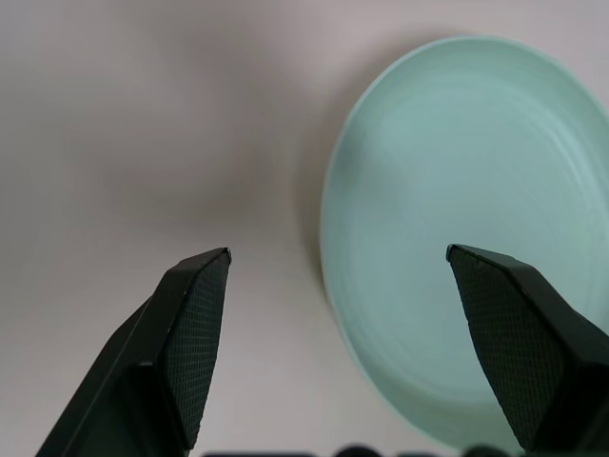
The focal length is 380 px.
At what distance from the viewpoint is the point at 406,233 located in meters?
0.185

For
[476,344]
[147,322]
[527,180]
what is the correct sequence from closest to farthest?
1. [147,322]
2. [476,344]
3. [527,180]

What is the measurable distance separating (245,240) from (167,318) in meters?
0.095

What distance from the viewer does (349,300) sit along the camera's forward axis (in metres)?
0.170

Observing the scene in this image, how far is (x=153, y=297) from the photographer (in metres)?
0.072

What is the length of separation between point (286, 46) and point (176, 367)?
157 mm

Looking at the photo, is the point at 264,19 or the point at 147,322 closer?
the point at 147,322

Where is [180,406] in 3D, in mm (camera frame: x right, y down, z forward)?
(-21, 31, 65)

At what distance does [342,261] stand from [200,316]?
0.102 meters

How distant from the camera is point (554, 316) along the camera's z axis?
66mm

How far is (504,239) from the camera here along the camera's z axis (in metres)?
0.207

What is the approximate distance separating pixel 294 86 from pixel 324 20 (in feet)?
0.129

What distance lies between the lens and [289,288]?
163mm

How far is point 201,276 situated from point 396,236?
12.3 centimetres

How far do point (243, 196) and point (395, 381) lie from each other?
11.0cm

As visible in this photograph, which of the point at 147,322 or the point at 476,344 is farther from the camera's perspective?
the point at 476,344

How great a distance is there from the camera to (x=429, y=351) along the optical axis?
180mm

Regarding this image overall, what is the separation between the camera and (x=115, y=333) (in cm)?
6.5

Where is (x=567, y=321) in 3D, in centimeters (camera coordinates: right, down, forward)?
(4.7, 1.6, 6.5)

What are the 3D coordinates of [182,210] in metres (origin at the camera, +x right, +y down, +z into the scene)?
(-0.049, -0.007, 0.155)

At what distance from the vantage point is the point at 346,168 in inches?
6.87

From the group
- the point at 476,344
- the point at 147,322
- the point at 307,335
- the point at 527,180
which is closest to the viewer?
the point at 147,322

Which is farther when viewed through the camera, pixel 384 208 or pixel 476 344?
pixel 384 208
